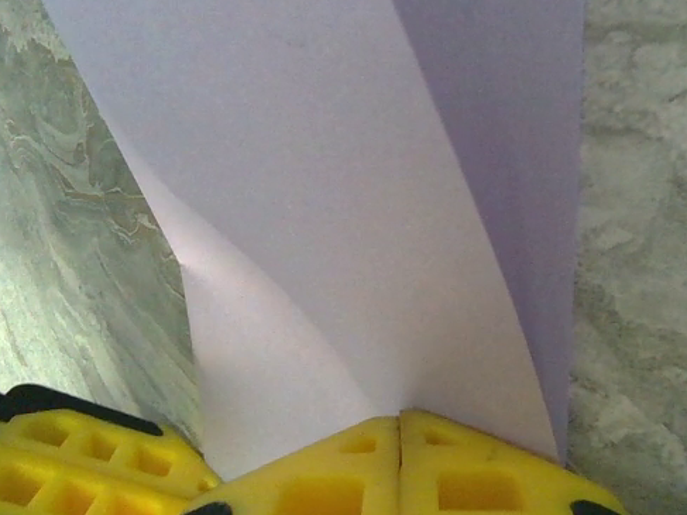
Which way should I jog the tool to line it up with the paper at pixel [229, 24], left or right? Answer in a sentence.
The lateral correction needed for the paper at pixel [229, 24] is to the left.
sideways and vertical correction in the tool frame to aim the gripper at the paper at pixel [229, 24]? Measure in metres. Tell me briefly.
Shift 0.033 m left and 0.063 m up.
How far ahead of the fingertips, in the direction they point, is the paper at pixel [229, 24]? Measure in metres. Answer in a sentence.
To be level with the paper at pixel [229, 24], the gripper must still advance 0.044 m.
